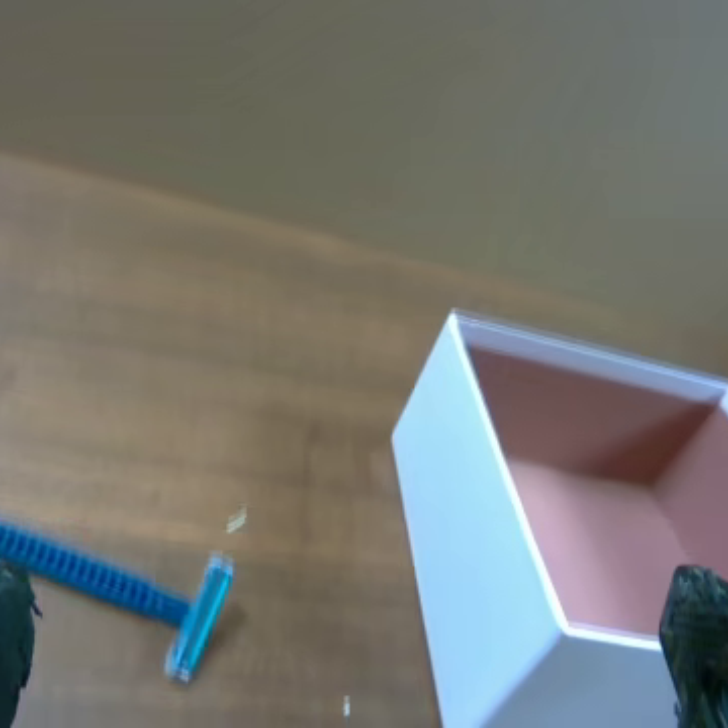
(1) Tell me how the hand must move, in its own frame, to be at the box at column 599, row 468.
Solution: 16.3 centimeters to the right / 17.6 centimeters down / 28.4 centimeters forward
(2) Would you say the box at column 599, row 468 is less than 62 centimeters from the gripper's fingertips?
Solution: yep
